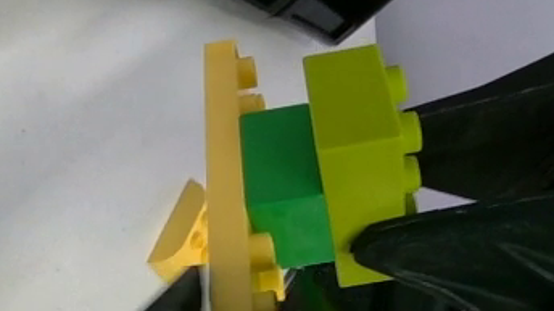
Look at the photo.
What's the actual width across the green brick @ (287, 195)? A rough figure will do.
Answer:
around 0.02 meters
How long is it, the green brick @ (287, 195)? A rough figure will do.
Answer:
around 0.04 meters
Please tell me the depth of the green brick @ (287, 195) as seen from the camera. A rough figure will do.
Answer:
around 0.14 meters
